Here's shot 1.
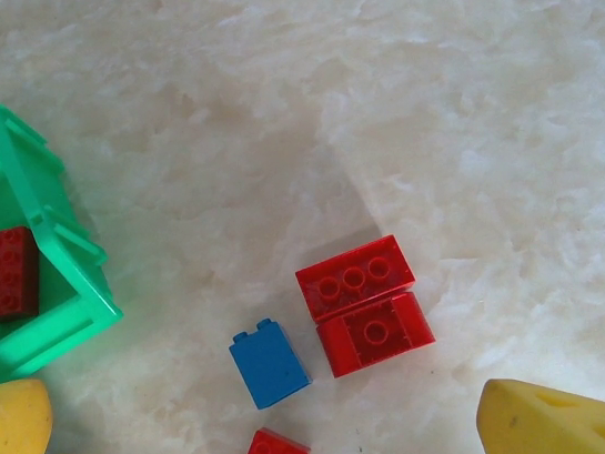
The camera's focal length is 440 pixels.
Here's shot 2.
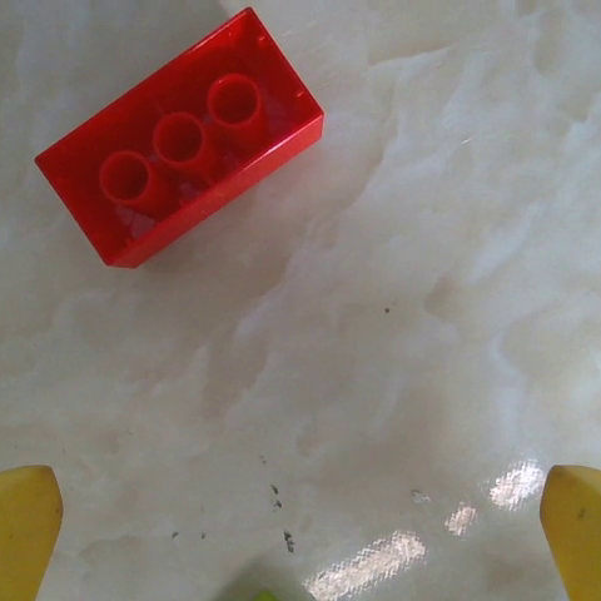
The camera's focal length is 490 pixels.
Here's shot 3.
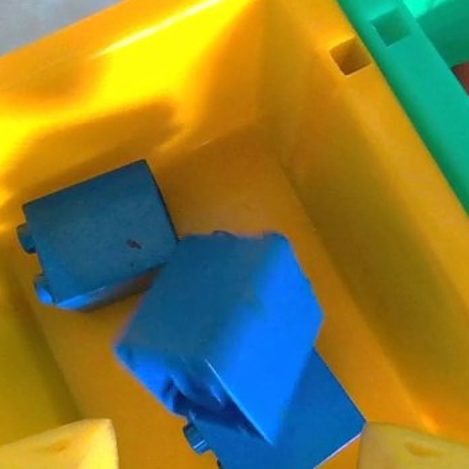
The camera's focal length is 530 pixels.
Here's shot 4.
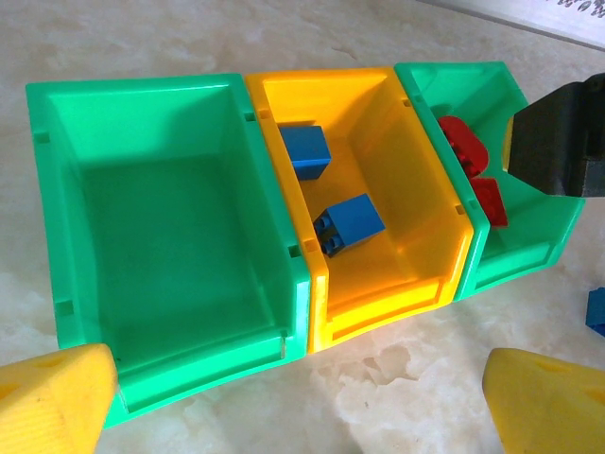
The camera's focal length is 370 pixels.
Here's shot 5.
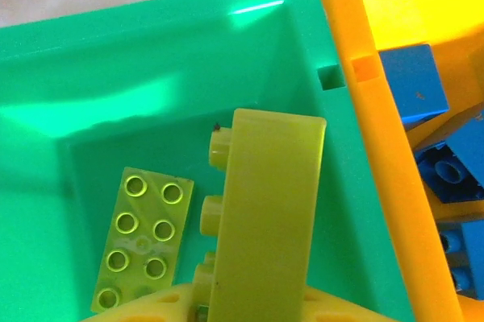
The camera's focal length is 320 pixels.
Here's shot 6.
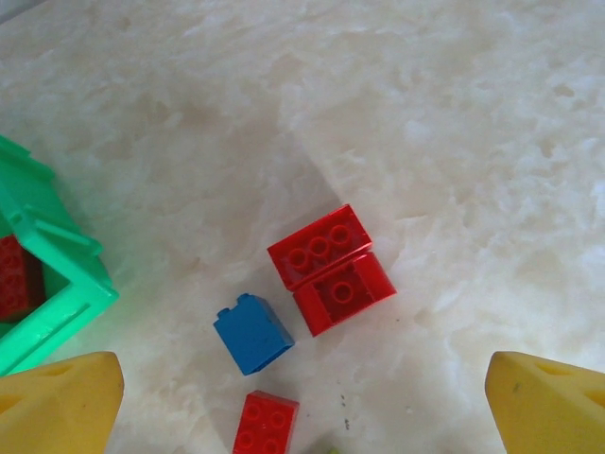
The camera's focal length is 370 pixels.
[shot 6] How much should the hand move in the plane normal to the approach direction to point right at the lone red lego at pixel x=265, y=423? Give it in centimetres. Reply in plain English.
For a straight-on approach to the lone red lego at pixel x=265, y=423, shift the end effector 2.3 cm left and 13.1 cm down.

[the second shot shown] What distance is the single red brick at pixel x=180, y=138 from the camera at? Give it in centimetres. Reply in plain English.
Seen from the camera, the single red brick at pixel x=180, y=138 lies at a depth of 12.1 cm.

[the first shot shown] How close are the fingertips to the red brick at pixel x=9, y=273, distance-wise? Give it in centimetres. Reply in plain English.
Straight-line range from the fingertips to the red brick at pixel x=9, y=273: 27.2 cm.

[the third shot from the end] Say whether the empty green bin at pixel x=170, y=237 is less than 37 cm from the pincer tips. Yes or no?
Yes

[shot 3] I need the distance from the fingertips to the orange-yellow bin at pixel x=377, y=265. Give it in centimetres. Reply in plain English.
The orange-yellow bin at pixel x=377, y=265 is located 7.0 cm from the end effector's fingertips.

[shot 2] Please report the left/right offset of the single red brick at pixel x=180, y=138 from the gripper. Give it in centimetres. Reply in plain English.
The left/right displacement of the single red brick at pixel x=180, y=138 relative to the tool tip is 3.0 cm left.

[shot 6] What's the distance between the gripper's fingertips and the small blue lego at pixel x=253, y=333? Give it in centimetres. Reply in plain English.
The distance from the fingertips to the small blue lego at pixel x=253, y=333 is 14.2 cm.

